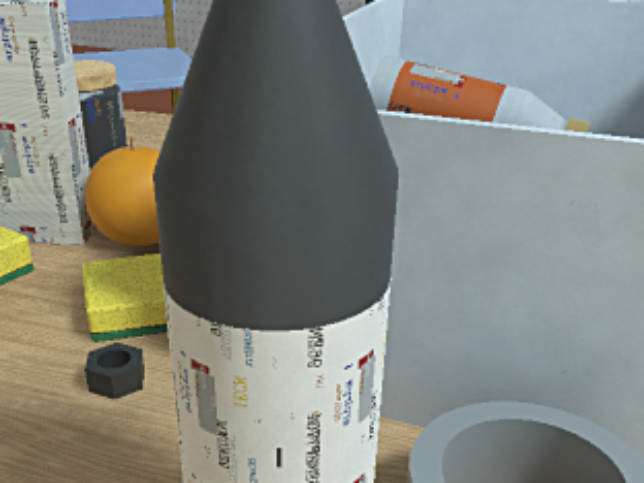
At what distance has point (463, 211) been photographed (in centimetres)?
35.7

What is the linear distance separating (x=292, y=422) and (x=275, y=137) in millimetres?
90

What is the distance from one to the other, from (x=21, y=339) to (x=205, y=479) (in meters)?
0.278

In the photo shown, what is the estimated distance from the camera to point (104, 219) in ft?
1.908

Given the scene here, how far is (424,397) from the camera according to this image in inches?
15.97

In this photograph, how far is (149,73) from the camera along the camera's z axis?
87.28 inches

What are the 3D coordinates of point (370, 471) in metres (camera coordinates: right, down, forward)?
(0.018, 0.086, 0.274)

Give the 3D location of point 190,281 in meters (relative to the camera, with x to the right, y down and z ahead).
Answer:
(-0.039, 0.012, 0.223)

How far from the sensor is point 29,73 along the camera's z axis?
1.833ft

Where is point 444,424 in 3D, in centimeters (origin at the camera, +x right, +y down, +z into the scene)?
(5.6, 8.4, 34.2)

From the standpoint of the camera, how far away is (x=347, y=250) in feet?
0.713

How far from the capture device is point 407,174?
360mm

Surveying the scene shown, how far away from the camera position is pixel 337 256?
21.6cm

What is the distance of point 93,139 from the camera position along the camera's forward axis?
667 millimetres
